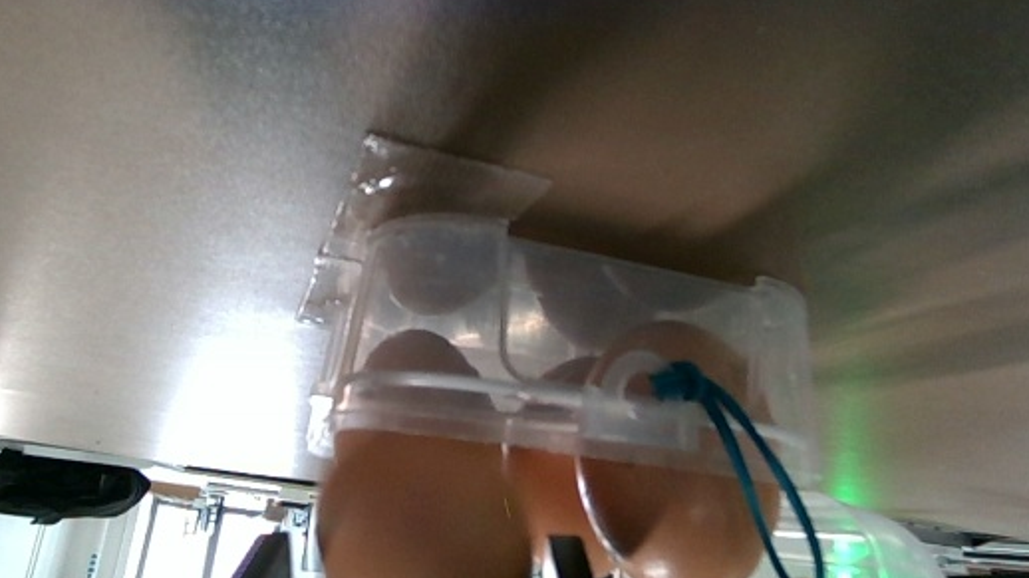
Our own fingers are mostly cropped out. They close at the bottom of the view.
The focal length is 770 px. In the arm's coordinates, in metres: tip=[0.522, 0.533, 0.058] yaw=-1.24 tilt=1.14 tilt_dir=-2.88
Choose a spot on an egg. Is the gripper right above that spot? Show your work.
Egg: at (678, 529)
Where the gripper would land: (460, 294)
Gap right in the image ≈ 0.046 m
Gap up in the image ≈ 0.027 m, after correcting for the viewing angle (in raw pixels, the point is below the landing spot)
Image right, in the arm's axes = (cos(yaw), sin(yaw)) = (cos(-1.24), sin(-1.24)) = (0.325, -0.946)
Image up, in the arm's axes = (-sin(yaw), cos(yaw)) = (0.946, 0.325)
Move = gap right × image right + gap up × image up = 0.046 × (0.325, -0.946) + 0.027 × (0.946, 0.325) = (0.040, -0.035) m
Goal = tip + move = (0.522, 0.533) + (0.040, -0.035) = (0.562, 0.498) m
Distance to move = √(0.040² + (-0.035)²) = 0.053 m
Lined up (within 0.02 m)? 0.053 ≥ 0.02, so no
